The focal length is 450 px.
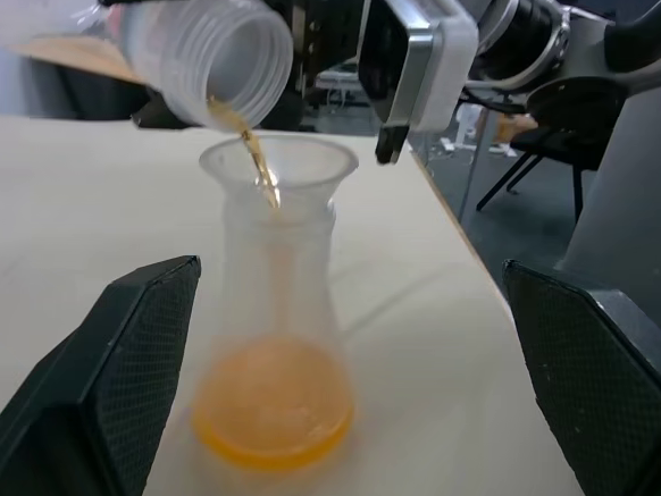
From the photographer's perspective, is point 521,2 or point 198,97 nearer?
point 198,97

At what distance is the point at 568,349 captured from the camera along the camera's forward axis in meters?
0.077

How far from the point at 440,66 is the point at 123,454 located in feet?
0.449

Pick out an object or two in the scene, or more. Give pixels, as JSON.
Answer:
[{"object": "thin orange stream", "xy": [257, 154]}]

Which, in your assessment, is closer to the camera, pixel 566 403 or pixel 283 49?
pixel 566 403

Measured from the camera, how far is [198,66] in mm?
149

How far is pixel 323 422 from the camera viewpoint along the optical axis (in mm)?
232

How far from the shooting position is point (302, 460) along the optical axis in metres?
0.213

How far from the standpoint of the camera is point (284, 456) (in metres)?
0.211

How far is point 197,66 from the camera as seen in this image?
0.150 m

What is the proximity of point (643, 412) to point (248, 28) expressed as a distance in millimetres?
155

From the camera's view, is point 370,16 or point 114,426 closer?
point 114,426

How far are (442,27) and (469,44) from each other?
0.010 meters

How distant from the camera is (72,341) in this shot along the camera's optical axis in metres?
0.063

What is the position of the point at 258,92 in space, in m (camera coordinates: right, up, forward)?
(-0.027, 0.059, 0.168)

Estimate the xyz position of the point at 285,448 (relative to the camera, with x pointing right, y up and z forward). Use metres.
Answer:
(-0.022, -0.097, 0.215)

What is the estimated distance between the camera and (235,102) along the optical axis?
0.168 m
